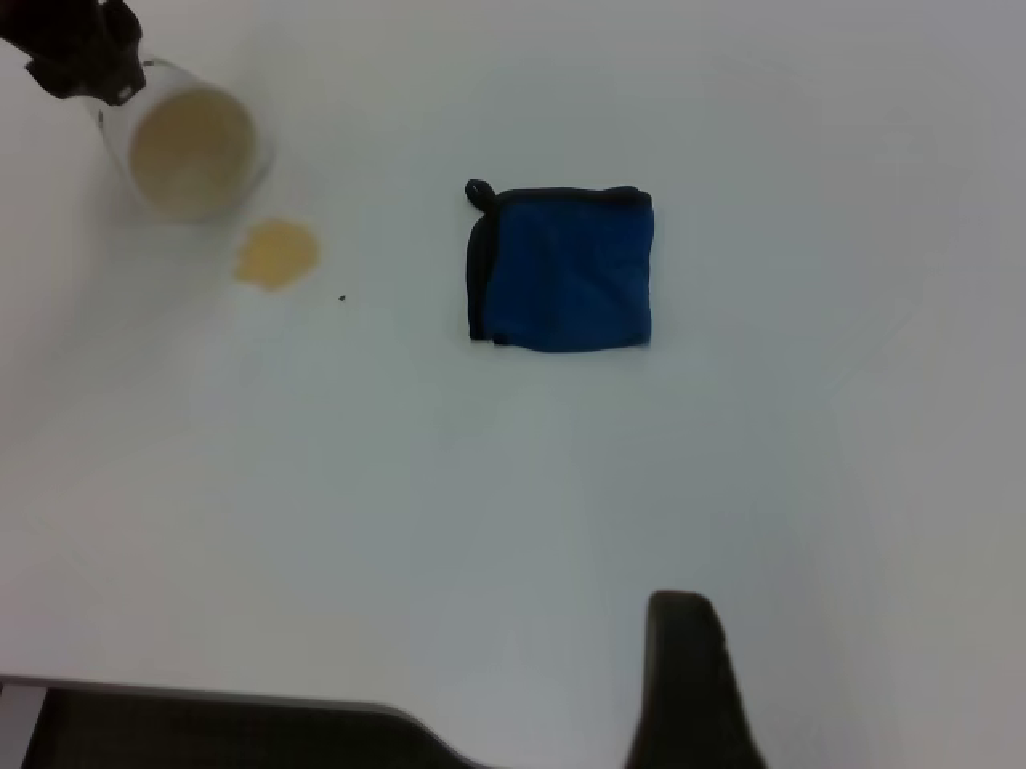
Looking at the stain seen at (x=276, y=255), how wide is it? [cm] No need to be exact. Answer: 5 centimeters
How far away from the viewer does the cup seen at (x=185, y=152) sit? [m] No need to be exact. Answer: 0.62 meters
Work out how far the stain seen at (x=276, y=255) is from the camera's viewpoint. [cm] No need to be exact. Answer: 61 centimeters
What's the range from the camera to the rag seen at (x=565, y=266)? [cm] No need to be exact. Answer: 58 centimeters
